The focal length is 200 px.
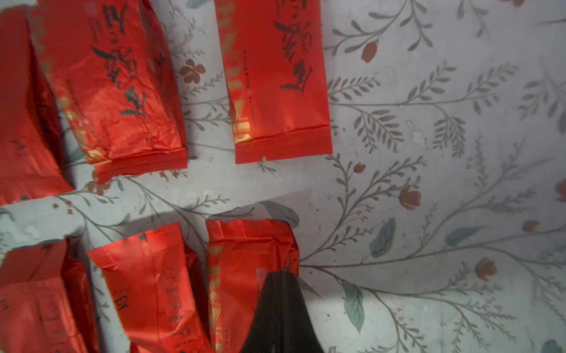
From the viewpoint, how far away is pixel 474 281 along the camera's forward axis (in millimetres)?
113

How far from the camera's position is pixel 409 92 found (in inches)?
4.33

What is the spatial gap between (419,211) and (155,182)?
0.16 metres

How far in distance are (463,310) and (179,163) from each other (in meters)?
0.18

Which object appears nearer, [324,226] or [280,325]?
[280,325]

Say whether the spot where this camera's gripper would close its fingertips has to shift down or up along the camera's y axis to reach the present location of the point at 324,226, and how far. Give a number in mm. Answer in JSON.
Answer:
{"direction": "up", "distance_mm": 21}

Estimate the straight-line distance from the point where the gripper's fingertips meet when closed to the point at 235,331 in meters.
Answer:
0.04

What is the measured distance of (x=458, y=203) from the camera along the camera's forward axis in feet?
0.36

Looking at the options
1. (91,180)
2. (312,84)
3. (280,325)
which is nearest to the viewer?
(280,325)

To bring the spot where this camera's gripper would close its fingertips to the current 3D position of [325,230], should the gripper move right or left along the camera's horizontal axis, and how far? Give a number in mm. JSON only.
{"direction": "right", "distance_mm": 26}

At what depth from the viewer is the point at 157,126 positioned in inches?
4.20

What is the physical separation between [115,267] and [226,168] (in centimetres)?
8.1

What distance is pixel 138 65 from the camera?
95mm

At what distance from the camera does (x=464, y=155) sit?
110 millimetres

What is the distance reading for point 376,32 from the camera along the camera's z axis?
110 millimetres

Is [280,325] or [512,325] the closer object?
[280,325]

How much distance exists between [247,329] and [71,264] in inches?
4.47

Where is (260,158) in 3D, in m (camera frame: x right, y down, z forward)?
(-0.011, -0.007, 0.111)

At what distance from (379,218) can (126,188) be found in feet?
0.51

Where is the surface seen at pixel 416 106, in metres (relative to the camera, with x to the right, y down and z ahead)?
(0.076, -0.034, 0.110)

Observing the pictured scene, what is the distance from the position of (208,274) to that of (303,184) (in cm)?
7.2

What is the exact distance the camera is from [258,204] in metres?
0.12

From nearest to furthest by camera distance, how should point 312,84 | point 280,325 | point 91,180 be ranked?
point 280,325, point 312,84, point 91,180

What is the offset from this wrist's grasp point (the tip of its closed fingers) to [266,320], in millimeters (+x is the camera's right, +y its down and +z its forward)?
(-5, -5, -30)

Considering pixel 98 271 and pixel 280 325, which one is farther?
pixel 98 271

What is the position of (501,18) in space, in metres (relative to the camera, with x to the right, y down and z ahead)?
(0.118, -0.077, 0.105)

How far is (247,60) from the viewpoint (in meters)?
0.10
